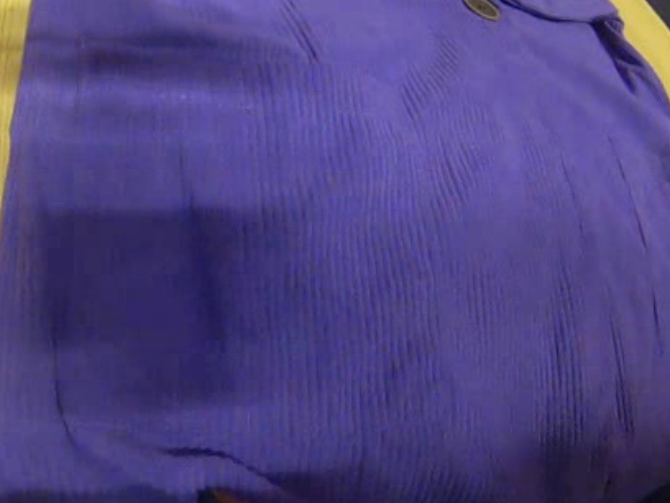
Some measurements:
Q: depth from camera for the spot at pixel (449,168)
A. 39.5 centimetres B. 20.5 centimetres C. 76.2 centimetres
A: B.
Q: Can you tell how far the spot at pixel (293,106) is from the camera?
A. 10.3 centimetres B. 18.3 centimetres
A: B.
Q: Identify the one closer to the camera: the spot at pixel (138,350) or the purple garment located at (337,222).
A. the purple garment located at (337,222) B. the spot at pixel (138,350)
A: B.
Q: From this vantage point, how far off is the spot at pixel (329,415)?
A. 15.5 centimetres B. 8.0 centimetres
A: A.
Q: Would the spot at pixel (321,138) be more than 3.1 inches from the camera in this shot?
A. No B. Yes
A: B.
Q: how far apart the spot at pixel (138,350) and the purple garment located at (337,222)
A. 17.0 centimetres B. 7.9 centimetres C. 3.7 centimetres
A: B.
